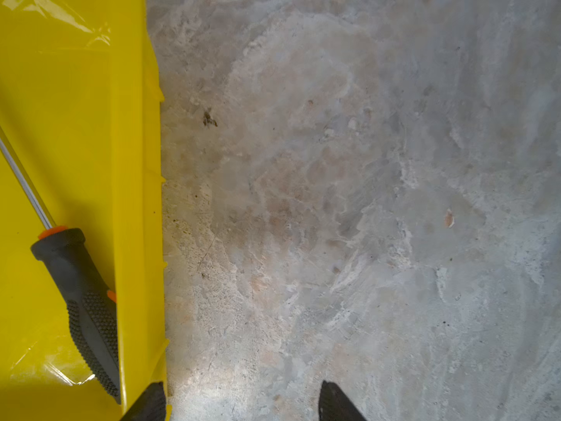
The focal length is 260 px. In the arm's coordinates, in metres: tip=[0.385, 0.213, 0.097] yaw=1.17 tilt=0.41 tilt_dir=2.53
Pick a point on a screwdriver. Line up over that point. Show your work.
Screwdriver: pixel (60, 250)
Spot straight below the gripper: (237, 312)
Offset right in the picture ≈ -0.095 m
Offset up in the picture ≈ 0.042 m
Picture right, in the arm's axes = (cos(yaw), sin(yaw)) = (cos(1.17), sin(1.17)) = (0.390, 0.921)
Picture up, in the arm's axes = (-sin(yaw), cos(yaw)) = (-0.921, 0.390)
Move = offset right * picture right + offset up * picture up = -0.095 * (0.390, 0.921) + 0.042 * (-0.921, 0.390) = (-0.076, -0.071) m
New position = tip + move = (0.385, 0.213) + (-0.076, -0.071) = (0.309, 0.142) m
Length of the move = sqrt((-0.076)^2 + (-0.071)^2) = 0.104 m
Lined up before the move (within 0.02 m)? 0.104 >= 0.02, so no
